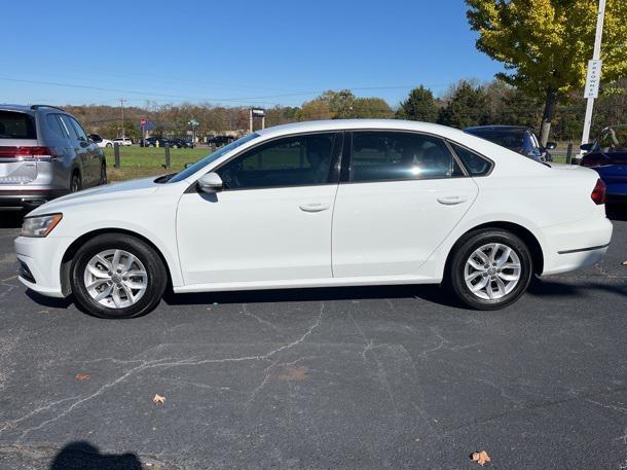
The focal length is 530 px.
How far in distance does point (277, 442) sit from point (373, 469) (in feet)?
1.68

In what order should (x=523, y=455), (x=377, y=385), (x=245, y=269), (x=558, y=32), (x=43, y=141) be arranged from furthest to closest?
(x=558, y=32), (x=43, y=141), (x=245, y=269), (x=377, y=385), (x=523, y=455)

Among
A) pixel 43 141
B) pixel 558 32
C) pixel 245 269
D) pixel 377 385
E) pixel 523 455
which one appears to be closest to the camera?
pixel 523 455

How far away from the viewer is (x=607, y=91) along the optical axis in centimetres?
1871

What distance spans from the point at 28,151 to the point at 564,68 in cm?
1542

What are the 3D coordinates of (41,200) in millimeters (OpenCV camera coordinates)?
(-3687, -474, 7147)

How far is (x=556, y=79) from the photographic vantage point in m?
16.9

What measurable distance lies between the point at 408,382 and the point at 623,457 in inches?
46.6

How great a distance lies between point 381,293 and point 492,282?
1.02 metres

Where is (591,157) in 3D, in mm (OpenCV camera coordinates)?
(4482, -1243, 8512)

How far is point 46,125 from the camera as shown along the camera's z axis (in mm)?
7501

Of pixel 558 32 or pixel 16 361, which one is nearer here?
pixel 16 361

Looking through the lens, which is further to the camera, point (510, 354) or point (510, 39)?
point (510, 39)

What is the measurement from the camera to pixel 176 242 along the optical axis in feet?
13.7

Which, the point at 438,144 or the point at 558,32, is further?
the point at 558,32

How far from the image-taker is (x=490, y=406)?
9.87 ft

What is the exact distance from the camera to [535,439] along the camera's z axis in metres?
2.69

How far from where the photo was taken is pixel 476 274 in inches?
176

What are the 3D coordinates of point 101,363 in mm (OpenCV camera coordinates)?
(-1435, 869, 3561)

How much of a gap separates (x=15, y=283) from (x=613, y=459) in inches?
209

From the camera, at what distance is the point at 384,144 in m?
4.44

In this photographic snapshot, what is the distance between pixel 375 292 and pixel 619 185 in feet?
17.0

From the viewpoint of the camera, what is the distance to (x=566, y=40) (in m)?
15.7
